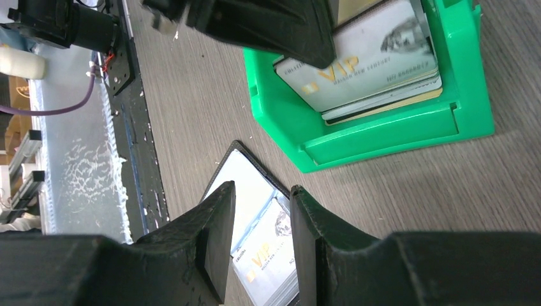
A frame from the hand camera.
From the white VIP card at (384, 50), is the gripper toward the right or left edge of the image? left
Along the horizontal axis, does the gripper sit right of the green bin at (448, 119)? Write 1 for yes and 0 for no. 0
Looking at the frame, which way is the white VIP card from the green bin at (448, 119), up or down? up
